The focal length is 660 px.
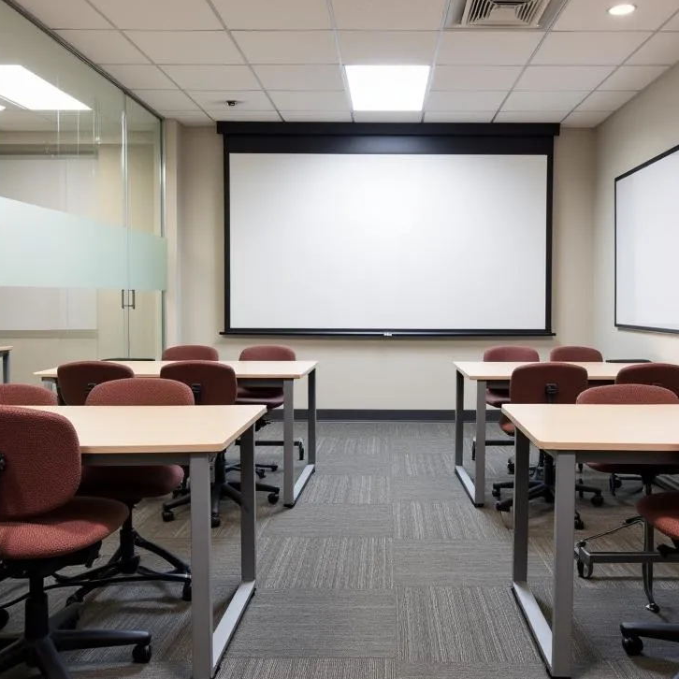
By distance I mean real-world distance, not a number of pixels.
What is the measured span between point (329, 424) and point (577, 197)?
3195 mm

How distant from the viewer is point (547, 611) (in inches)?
92.0

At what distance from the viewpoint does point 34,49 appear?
4.11 m

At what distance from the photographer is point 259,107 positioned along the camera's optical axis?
5.69 m

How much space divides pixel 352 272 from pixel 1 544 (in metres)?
4.80

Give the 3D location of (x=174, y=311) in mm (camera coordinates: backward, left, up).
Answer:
(-6318, 1538, 254)

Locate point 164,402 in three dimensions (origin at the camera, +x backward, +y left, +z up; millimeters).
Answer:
(-2721, 706, -257)

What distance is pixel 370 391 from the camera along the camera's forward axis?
6346 millimetres

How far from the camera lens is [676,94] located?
4.45m

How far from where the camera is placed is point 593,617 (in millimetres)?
2319

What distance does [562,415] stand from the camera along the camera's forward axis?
2360mm

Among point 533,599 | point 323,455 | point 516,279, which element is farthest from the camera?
point 516,279

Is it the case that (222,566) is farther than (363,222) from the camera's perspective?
No

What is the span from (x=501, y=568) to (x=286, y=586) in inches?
36.2

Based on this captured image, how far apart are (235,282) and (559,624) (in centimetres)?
499

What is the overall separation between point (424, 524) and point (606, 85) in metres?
3.63

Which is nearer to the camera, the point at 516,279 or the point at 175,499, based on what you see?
the point at 175,499

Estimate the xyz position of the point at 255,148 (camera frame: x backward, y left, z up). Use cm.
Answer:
(-629, 77, 178)

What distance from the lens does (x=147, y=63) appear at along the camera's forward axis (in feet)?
15.4

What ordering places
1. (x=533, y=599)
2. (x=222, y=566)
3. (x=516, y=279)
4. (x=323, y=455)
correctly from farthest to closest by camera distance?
(x=516, y=279), (x=323, y=455), (x=222, y=566), (x=533, y=599)

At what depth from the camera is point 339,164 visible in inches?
246

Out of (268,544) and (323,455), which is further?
(323,455)

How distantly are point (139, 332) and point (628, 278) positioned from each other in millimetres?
4095
